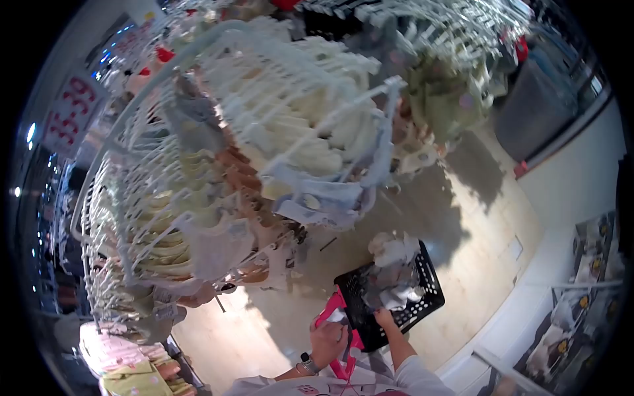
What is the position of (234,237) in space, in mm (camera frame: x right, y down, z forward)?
(-188, 70, 408)

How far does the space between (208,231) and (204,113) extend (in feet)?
1.369

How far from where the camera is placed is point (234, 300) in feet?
4.524

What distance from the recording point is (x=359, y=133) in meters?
0.373

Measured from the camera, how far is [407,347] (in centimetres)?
44.7

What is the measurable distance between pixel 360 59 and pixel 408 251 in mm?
782

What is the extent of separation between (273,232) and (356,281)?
0.672 metres

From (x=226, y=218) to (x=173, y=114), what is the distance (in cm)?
36.6

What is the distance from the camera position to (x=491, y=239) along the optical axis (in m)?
1.125

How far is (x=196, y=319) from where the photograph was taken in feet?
4.283

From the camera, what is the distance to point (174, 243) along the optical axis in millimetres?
394

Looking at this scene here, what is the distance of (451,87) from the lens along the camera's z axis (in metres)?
0.316

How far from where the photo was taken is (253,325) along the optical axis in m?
1.298

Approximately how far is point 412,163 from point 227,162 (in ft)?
2.480

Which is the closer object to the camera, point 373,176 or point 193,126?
point 373,176

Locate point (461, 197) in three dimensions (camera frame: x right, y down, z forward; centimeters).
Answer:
(105.1, -5.3, 125.5)

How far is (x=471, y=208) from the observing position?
121.8 centimetres

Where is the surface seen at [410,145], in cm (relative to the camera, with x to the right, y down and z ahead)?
(34.0, -22.5, 70.0)

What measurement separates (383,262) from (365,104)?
67.4 centimetres
